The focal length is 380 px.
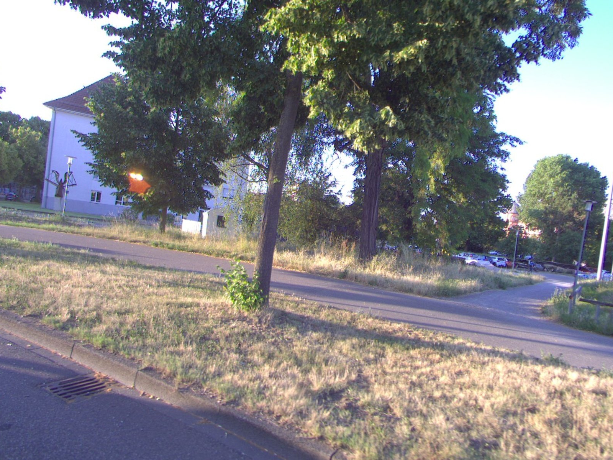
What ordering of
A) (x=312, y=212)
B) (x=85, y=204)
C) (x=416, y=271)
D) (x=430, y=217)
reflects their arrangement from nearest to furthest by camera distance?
(x=416, y=271) < (x=430, y=217) < (x=312, y=212) < (x=85, y=204)

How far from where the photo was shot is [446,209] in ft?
69.0

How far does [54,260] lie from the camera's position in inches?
375

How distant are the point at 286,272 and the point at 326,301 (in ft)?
13.0

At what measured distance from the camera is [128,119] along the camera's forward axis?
15929mm

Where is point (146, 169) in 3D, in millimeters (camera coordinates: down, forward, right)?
(-2490, 16818, -6873)

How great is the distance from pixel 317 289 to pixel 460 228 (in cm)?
1491

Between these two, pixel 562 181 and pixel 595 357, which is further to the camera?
pixel 562 181

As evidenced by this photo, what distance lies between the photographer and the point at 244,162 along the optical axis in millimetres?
23002

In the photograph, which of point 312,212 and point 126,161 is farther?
point 312,212

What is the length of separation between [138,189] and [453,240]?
17452mm

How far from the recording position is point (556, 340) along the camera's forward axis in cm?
724

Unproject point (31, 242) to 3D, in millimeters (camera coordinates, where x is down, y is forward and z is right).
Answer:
(388, 12519, -8681)

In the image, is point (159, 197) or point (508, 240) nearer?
point (159, 197)

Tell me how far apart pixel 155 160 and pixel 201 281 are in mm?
9368

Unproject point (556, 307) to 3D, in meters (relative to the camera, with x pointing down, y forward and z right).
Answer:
(2.17, 10.51, 7.24)

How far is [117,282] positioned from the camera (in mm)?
7281

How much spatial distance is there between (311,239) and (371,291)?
554 inches

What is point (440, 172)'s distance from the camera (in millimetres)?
12653

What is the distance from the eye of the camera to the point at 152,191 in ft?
54.5

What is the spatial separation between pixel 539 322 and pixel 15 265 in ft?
38.8

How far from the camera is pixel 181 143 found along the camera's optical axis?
729 inches

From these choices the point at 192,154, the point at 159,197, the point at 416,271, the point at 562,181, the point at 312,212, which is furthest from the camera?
the point at 562,181
